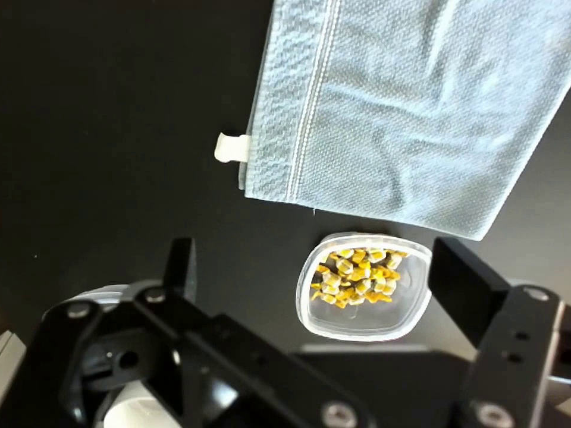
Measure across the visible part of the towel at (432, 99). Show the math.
Actual size ≈ 34.1 cm
Opposite edges: (261, 67), (549, 121)
Apparent size = √((549 − 261)² + (121 − 67)²) = 293 px
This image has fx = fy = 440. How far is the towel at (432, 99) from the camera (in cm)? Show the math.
Distance from the camera = focal length × actual size ÷ apparent size = 440 × 34.1 ÷ 293 = 51.2 cm
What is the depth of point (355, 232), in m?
0.59
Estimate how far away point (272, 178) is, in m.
0.55
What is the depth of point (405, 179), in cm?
54.5
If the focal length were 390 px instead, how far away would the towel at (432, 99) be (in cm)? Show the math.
Distance from the camera = focal length × actual size ÷ apparent size = 390 × 34.1 ÷ 293 = 45.4 cm
